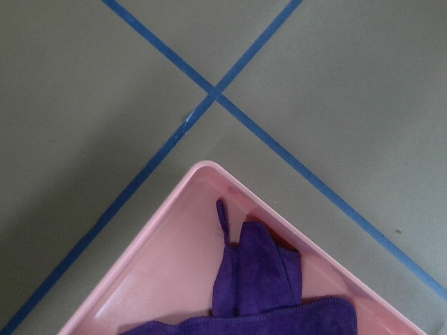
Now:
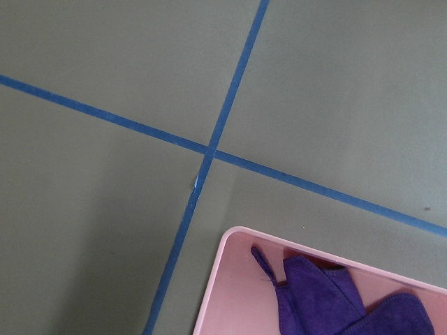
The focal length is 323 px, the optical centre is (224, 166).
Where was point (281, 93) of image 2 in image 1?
[306, 65]
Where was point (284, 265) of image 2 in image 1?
[242, 228]
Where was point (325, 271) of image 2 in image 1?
[278, 247]
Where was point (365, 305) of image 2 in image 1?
[303, 296]
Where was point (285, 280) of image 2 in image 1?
[237, 243]
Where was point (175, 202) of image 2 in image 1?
[162, 127]
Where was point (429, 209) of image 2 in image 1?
[400, 232]
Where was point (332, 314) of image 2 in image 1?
[269, 291]
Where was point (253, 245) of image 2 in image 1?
[221, 198]
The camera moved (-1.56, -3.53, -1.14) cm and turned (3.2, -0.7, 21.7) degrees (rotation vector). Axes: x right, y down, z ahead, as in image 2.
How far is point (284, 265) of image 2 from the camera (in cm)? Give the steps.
In image 1: (242, 228)
Lens distortion: small
With the camera's turn undone = (242, 228) rotated by (-3.2, 0.7, -21.7) degrees = (271, 235)
Parallax in y = 235 - 265 = -30 px
Pixels from centre = 235 - 166 = 69 px
Depth = (focal length × move down - pixels from centre × move ahead) / parallax = (323 × (-3.53) - 69 × (-1.14)) / (-30) = (-1140.19 - (-78.66)) / (-30) = -1061.53 / (-30) = 35.4 cm
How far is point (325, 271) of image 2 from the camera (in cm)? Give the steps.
In image 1: (278, 247)
Lens distortion: small
With the camera's turn undone = (278, 247) rotated by (-3.2, 0.7, -21.7) degrees = (313, 239)
Parallax in y = 239 - 271 = -32 px
Pixels from centre = 239 - 166 = 73 px
Depth = (focal length × move down - pixels from centre × move ahead) / parallax = (323 × (-3.53) - 73 × (-1.14)) / (-32) = (-1140.19 - (-83.22)) / (-32) = -1056.97 / (-32) = 33.0 cm
